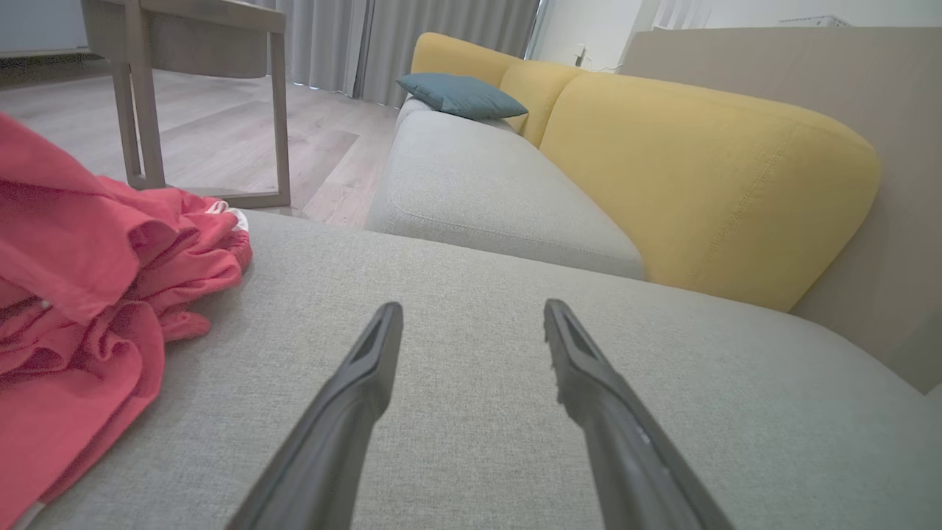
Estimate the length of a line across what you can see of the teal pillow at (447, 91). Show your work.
Real size ≈ 65.6 cm
Edge pixels: (398, 79), (527, 111)
Apparent size = √((527 − 398)² + (111 − 79)²) = 133 px
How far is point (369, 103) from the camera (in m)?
3.29
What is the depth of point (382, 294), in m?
0.34
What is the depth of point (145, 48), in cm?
65.8
